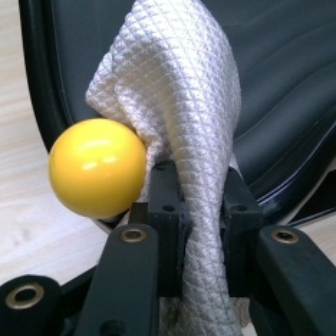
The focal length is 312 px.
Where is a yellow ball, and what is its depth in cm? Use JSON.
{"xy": [98, 167], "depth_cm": 10.3}
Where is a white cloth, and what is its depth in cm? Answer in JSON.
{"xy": [177, 92], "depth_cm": 8.8}
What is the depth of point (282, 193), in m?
0.106
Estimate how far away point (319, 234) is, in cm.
22.2
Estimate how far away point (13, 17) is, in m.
0.354
